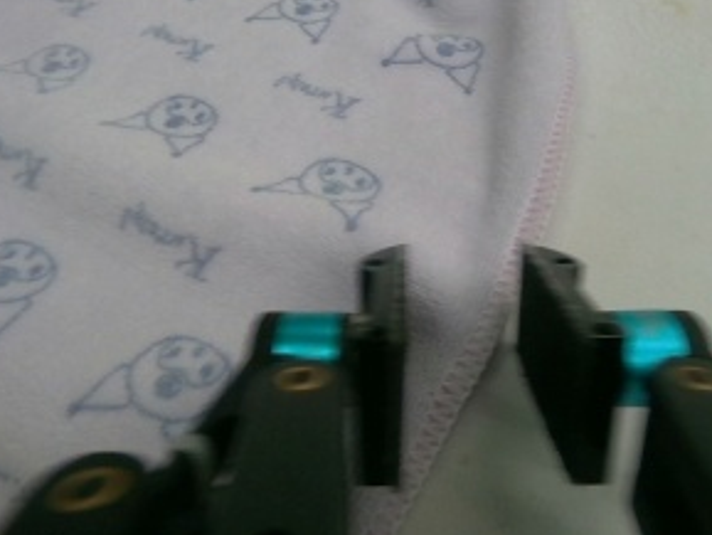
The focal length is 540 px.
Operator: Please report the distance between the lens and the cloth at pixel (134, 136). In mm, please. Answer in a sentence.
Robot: From the lens, the cloth at pixel (134, 136) is about 153 mm away.
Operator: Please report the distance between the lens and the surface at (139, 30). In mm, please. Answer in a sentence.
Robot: From the lens, the surface at (139, 30) is about 182 mm away.
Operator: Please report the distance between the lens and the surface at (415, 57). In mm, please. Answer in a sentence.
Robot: From the lens, the surface at (415, 57) is about 155 mm away.
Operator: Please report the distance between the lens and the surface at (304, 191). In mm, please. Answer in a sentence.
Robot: From the lens, the surface at (304, 191) is about 126 mm away.
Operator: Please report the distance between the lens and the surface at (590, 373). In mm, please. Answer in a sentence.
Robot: From the lens, the surface at (590, 373) is about 68 mm away.
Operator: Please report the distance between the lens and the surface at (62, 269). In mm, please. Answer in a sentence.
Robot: From the lens, the surface at (62, 269) is about 127 mm away.
